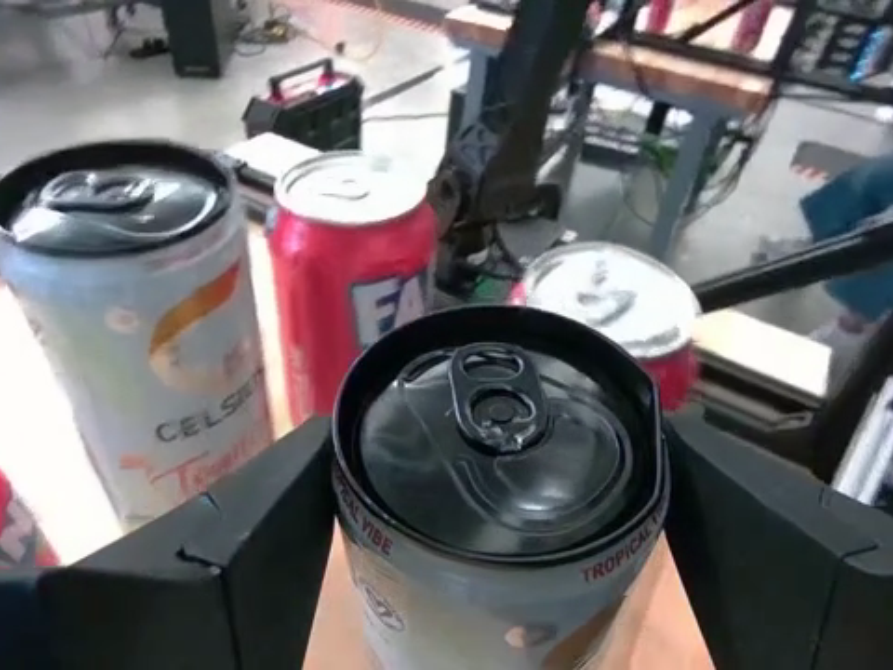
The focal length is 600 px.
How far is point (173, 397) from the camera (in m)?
0.151
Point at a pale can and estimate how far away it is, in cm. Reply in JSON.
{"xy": [121, 315], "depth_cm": 13.2}
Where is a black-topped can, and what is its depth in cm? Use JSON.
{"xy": [493, 458], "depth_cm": 9.0}
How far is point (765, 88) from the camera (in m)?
1.303
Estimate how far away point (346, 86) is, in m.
2.298
